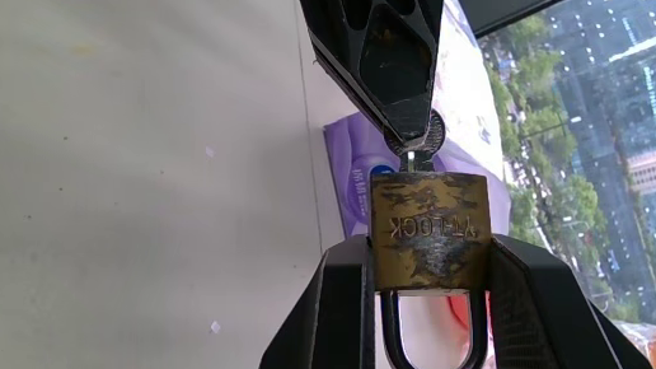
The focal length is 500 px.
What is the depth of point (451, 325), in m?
0.417
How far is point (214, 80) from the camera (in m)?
0.266
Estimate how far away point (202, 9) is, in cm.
27.3
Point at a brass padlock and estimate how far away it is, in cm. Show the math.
Location: (431, 236)
Endpoints: (431, 172), (431, 292)
Size in the image = 292 - 172 = 120 px
Real size ≈ 2.5 cm
Depth = focal length · real size / size in the image = 500 · 2.5 / 120 = 10.4 cm
